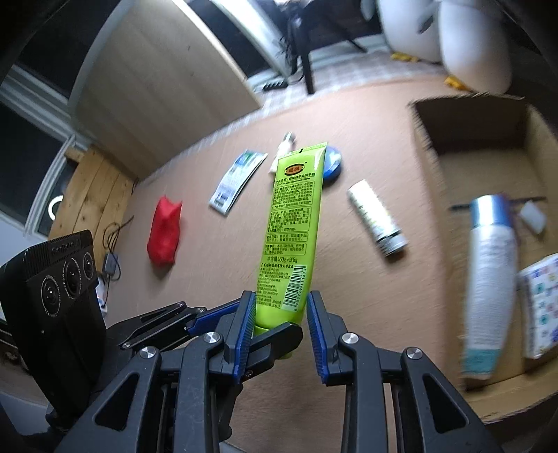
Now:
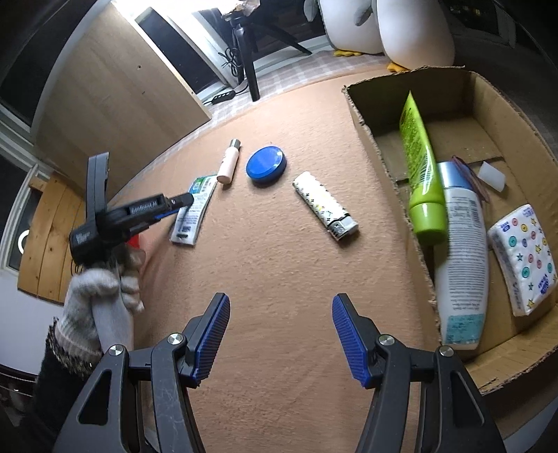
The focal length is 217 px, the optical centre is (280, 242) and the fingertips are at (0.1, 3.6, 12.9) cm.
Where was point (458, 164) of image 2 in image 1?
[503, 199]
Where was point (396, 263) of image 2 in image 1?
[435, 288]
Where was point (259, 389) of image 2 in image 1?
[287, 385]
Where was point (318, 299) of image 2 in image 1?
[357, 310]
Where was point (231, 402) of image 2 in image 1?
[257, 392]
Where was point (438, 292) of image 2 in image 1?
[464, 324]
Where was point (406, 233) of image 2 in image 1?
[448, 259]
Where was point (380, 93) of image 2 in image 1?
[445, 113]
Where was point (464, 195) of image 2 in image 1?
[502, 234]
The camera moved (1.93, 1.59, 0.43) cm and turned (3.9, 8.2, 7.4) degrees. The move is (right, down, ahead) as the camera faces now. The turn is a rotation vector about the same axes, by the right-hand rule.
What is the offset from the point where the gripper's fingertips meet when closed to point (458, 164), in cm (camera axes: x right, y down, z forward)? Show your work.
Match in image 1: (503, 199)
Lens distortion: too large to triangulate
Depth ≈ 12.2 cm
Right of the camera ≈ 14.4 cm
Down from the camera ≈ -6.3 cm
From the fingertips = (right, down, depth) - fingertips = (14.4, -6.3, 12.2) - (0.1, 3.6, 12.9) = (14.3, -9.9, -0.7) cm
Would the fingertips close on that exact spot? no
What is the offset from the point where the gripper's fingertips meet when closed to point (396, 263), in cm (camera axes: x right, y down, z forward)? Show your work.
Match in image 1: (435, 288)
Lens distortion: too large to triangulate
Depth ≈ 15.5 cm
Right of the camera ≈ 9.3 cm
Down from the camera ≈ 1.8 cm
From the fingertips = (right, down, depth) - fingertips = (9.3, 1.8, 15.5) - (0.1, 3.6, 12.9) = (9.2, -1.8, 2.6) cm
Would the fingertips close on that exact spot? no
